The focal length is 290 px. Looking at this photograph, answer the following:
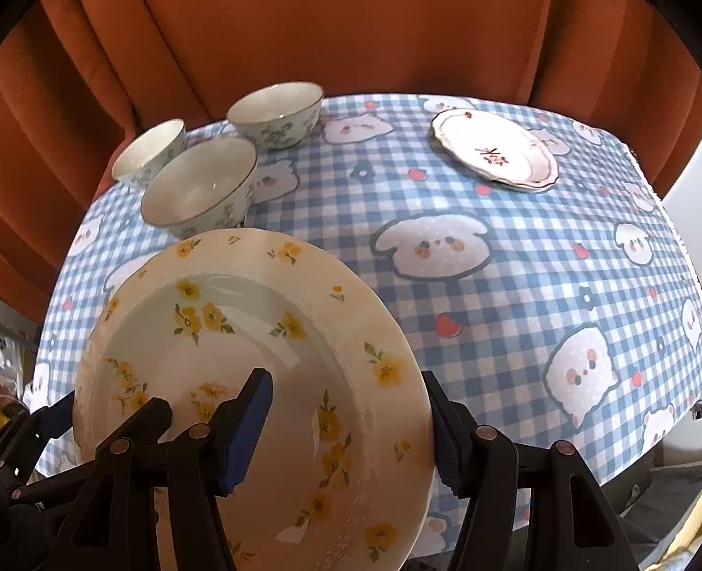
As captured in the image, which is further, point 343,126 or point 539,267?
point 343,126

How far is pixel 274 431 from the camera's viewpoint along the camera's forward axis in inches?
4.30

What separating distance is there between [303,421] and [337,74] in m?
0.48

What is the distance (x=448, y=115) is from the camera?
32.9 cm

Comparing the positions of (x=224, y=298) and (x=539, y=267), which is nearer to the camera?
(x=224, y=298)

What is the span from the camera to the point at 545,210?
279 mm

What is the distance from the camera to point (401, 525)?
0.222 ft

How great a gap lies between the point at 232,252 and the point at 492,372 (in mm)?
203

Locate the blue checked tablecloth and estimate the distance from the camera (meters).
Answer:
[507,310], 0.225 meters

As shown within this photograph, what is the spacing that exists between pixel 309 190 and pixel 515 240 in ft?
0.75

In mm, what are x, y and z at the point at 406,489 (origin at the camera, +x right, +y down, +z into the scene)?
(19, 65, 74)

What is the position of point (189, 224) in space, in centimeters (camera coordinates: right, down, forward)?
(-13.0, -5.1, 20.2)

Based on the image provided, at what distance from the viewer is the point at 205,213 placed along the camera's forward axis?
0.20 m

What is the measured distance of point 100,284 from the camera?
0.26 m

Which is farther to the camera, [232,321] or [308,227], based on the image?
[308,227]

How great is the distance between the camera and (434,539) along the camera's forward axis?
0.459ft

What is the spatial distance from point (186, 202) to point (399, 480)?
0.31 m

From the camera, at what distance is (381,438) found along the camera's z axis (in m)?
0.08
